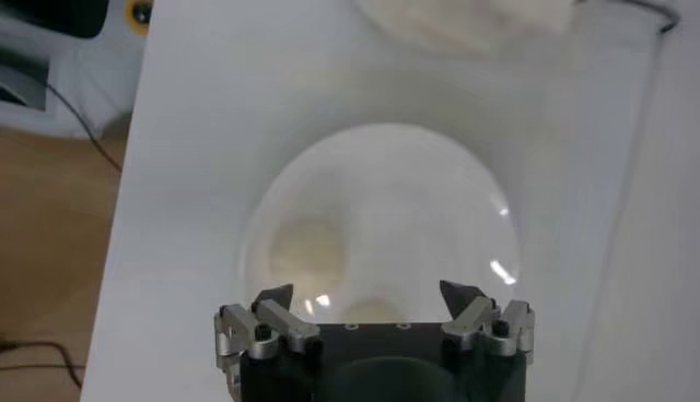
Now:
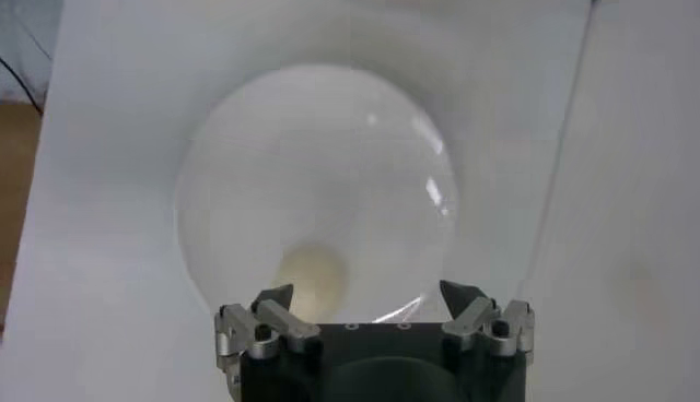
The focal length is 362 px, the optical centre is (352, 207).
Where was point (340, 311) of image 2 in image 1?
hidden
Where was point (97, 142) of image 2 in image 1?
[167, 207]
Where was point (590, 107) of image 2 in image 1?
[655, 152]
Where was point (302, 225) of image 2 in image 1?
[360, 282]
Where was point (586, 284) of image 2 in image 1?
[653, 336]
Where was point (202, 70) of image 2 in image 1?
[266, 134]
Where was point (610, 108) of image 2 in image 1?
[679, 152]
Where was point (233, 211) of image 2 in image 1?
[294, 271]
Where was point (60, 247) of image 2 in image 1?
[132, 308]
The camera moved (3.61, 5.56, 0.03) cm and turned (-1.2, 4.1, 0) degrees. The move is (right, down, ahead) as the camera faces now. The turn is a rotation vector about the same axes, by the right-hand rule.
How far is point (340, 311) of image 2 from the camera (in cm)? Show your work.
Same point in image 1: hidden, so can't triangulate
Depth ≈ 42.6 cm
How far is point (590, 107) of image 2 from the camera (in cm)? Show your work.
Same point in image 1: (655, 152)
Lens distortion: small
With the camera's turn undone = (655, 152) rotated by (1.2, -4.1, 0) degrees = (614, 147)
Disparity in y = 147 − 107 = 40 px
Pixels from centre = 147 − 207 = -60 px
Depth = (focal length × move down − pixels from centre × move ahead) ÷ disparity = (362 × 5.56 − (-60) × 0.03) ÷ 40 = (2012.72 − (-1.8)) ÷ 40 = 2014.52 ÷ 40 = 50.4 cm
